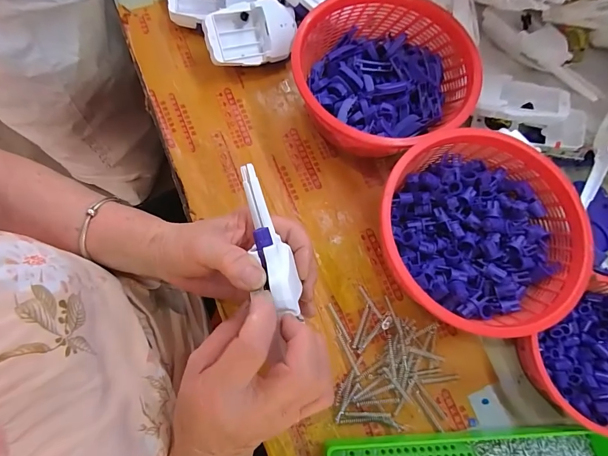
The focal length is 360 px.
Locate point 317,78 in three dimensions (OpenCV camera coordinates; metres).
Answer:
(0.012, -0.164, 0.406)

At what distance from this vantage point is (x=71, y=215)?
11.41 inches

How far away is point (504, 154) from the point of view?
14.42 inches

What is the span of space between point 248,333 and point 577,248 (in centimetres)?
30.3

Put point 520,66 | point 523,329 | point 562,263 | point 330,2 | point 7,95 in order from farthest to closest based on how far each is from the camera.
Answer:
point 7,95
point 520,66
point 330,2
point 562,263
point 523,329

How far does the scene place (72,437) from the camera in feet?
0.589

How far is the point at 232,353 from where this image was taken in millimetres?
206

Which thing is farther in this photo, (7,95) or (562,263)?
(7,95)

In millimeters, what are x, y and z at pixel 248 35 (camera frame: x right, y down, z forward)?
(-67, -221, 418)

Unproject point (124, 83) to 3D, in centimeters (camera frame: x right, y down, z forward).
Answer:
(-34.3, -27.1, 65.6)

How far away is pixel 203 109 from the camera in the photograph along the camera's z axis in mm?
411

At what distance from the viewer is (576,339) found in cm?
36.0

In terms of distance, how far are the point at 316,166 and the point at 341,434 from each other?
274 mm

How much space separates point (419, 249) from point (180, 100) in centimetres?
31.3

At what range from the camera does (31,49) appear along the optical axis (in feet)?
1.641

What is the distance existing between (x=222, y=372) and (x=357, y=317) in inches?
7.30

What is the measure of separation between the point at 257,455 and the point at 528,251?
0.411 meters

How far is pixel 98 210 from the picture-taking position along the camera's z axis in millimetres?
292

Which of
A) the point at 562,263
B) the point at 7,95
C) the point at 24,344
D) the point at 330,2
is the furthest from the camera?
the point at 7,95

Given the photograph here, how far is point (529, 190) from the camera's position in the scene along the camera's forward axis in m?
0.363

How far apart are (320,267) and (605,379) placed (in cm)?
26.9

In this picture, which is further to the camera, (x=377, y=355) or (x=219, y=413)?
(x=377, y=355)
